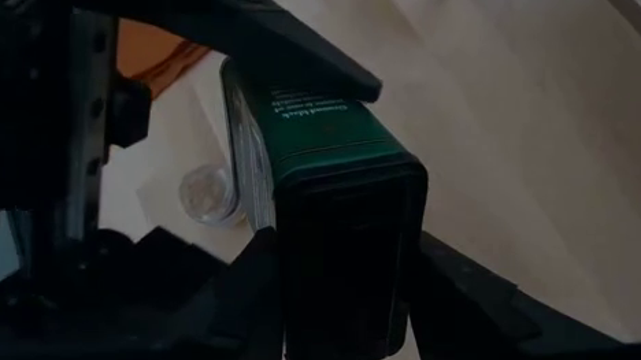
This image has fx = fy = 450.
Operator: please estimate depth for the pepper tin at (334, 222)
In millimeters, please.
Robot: Around 86 mm.
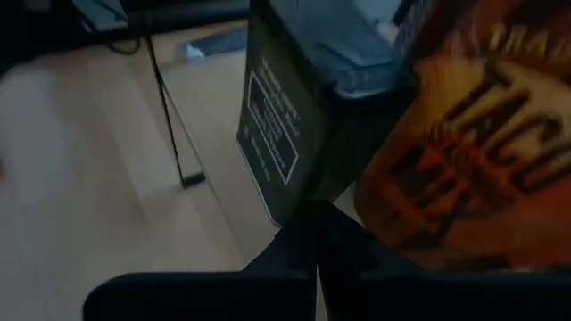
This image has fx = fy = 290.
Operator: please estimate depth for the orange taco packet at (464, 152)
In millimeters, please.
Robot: Around 85 mm.
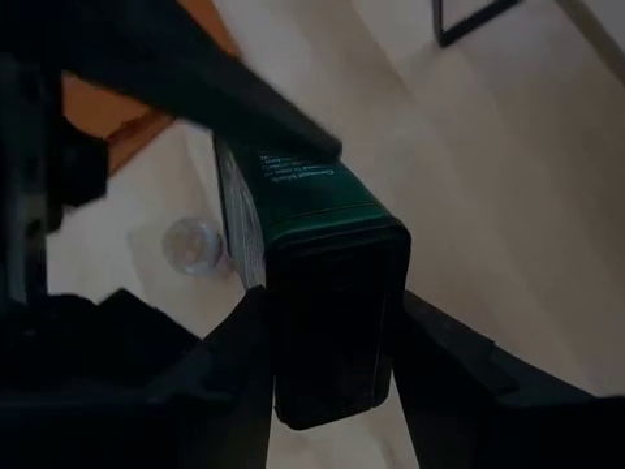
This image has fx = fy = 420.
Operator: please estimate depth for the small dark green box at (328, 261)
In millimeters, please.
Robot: Around 84 mm.
